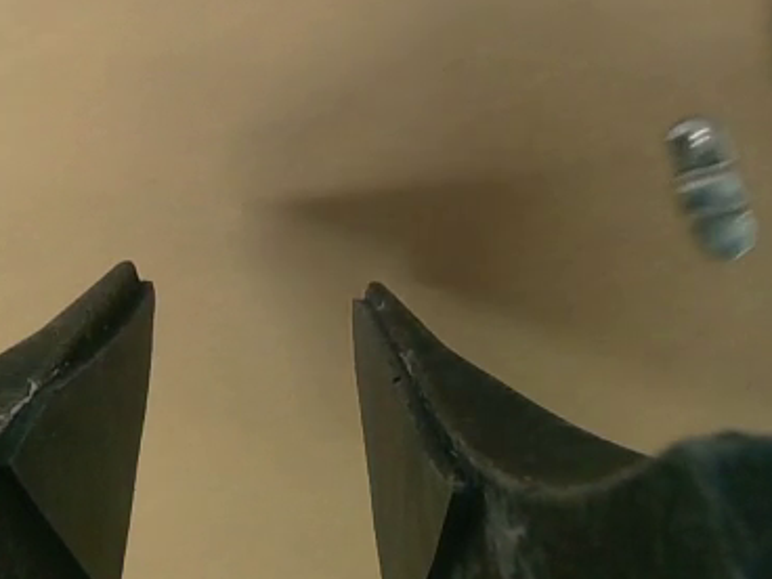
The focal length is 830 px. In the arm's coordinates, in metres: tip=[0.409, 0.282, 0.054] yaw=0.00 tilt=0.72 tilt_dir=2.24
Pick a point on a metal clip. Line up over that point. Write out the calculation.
Metal clip: pixel (714, 191)
Going straight down, the gripper lands at: (324, 244)
Error right in the picture ~ 0.072 m
Error up in the picture ~ 0.021 m
Picture right, in the arm's axes = (cos(yaw), sin(yaw)) = (cos(0.00), sin(0.00)) = (1.000, 0.000)
Picture up, in the arm's axes = (-sin(yaw), cos(yaw)) = (0.000, 1.000)
Move = error right * picture right + error up * picture up = 0.072 * (1.000, 0.000) + 0.021 * (0.000, 1.000) = (0.072, 0.021) m
New position = tip + move = (0.409, 0.282) + (0.072, 0.021) = (0.481, 0.303) m
Distance to move = sqrt(0.072**2 + 0.021**2) = 0.075 m
Lined up before the move (within 0.02 m)? 0.075 >= 0.02, so no
